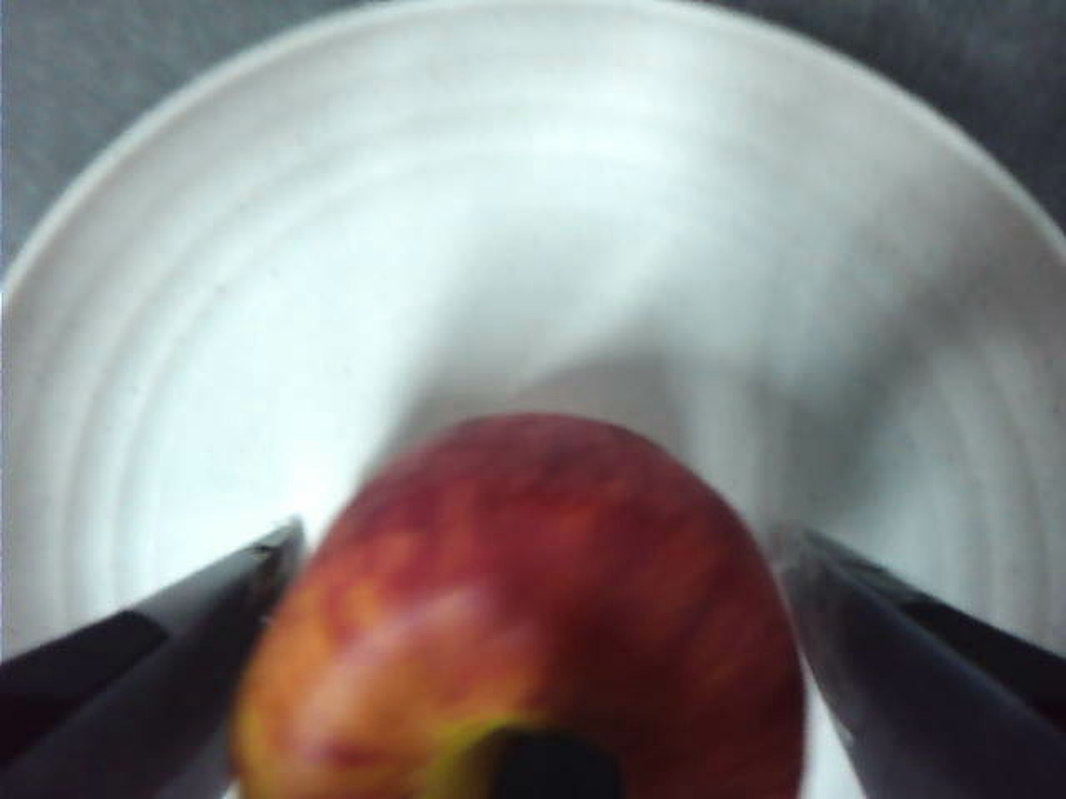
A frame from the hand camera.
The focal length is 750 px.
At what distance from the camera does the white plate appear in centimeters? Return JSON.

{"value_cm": 12.8}

